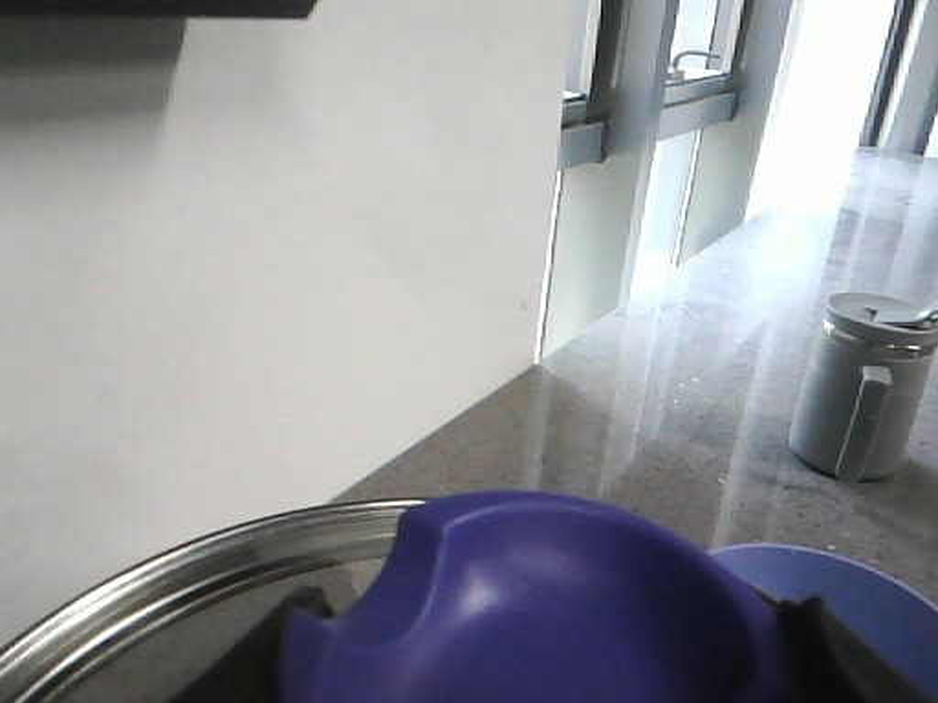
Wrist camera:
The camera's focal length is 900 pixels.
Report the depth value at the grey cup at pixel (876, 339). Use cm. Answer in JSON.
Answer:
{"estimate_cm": 63.1}
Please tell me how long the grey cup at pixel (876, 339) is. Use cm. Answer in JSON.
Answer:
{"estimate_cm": 14.3}
